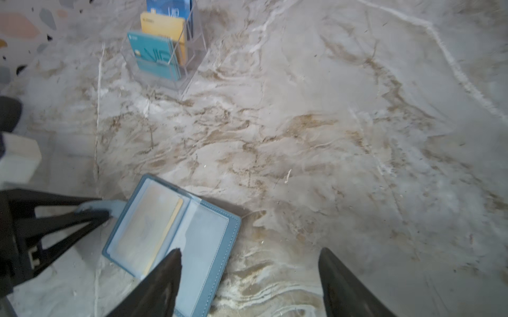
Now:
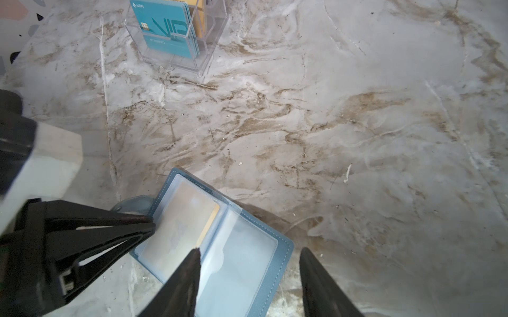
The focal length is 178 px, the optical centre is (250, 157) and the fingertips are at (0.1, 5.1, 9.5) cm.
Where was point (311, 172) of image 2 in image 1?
[260, 174]
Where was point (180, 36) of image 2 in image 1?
[164, 63]
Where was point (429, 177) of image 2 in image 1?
[348, 180]
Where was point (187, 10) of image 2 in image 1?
[171, 44]
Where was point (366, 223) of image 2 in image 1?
[299, 215]
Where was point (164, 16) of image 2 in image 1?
[153, 47]
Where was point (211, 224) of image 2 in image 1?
[175, 216]
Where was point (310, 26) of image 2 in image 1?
[269, 62]
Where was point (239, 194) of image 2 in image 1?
[201, 191]
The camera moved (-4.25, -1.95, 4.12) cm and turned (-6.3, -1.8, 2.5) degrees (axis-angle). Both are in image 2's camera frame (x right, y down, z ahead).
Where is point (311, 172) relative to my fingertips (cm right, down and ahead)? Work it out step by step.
Same point in image 1: (260, 174)
Lens distortion: small
With the camera's turn undone = (260, 174) rotated by (6.3, 1.8, -2.5) degrees = (266, 154)
Disparity in x = 266 - 311 = -45 px
Pixels from centre = 266 - 250 = 16 px
Depth = (focal length * move right - pixels from centre * move ahead) / disparity = (178 * (-4.25) - 16 * 4.12) / (-45) = (-756.5 - 65.92) / (-45) = -822.42 / (-45) = 18.3 cm
Right of the camera = (x - centre x) * depth / focal length = (311 - 250) * 18.3 / 178 = 6.3 cm
Down from the camera = (y - centre y) * depth / focal length = (172 - 157) * 18.3 / 178 = 1.5 cm
From the fingertips = (right, down, depth) - fingertips = (6.3, 1.5, 18.3) - (0.1, 5.1, 9.5) = (6.2, -3.6, 8.8) cm
If I closed now, would that point be between the fingertips? no
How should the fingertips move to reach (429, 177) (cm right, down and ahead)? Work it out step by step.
Same point in image 1: (348, 180)
Lens distortion: small
With the camera's turn undone = (348, 180) rotated by (6.3, 1.8, -2.5) degrees = (355, 156)
Disparity in x = 355 - 429 = -74 px
Pixels from centre = 355 - 250 = 105 px
Depth = (focal length * move right - pixels from centre * move ahead) / disparity = (178 * (-4.25) - 105 * 4.12) / (-74) = (-756.5 - 432.6) / (-74) = -1189.1 / (-74) = 16.1 cm
Right of the camera ≈ 16.3 cm
Down from the camera ≈ 1.7 cm
From the fingertips = (right, down, depth) - fingertips = (16.3, 1.7, 16.1) - (0.1, 5.1, 9.5) = (16.2, -3.4, 6.6) cm
If I closed now, would that point be between the fingertips? no
